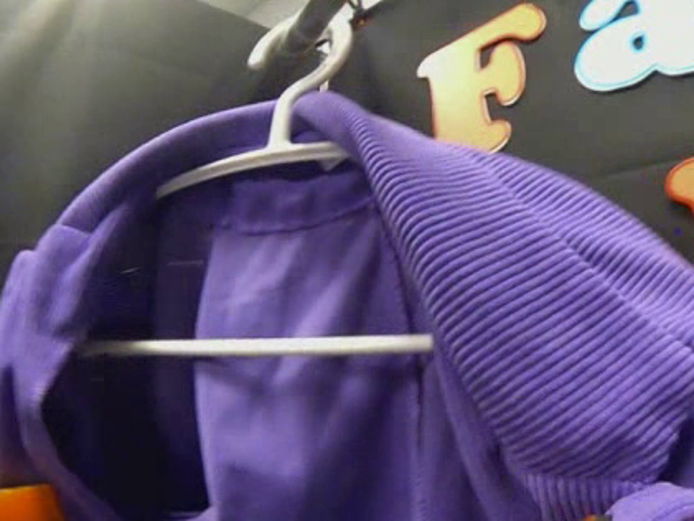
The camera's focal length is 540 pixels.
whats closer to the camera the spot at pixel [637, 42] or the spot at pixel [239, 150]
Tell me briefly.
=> Going with the spot at pixel [239, 150].
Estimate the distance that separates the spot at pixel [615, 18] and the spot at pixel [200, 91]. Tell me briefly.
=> About 80.9 centimeters, straight-line.
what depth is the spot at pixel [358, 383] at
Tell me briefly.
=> It's about 22.4 centimeters away.
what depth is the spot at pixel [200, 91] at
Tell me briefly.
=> 103.6 centimeters.
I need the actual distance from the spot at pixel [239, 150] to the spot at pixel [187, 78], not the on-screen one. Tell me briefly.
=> roughly 87.3 centimeters
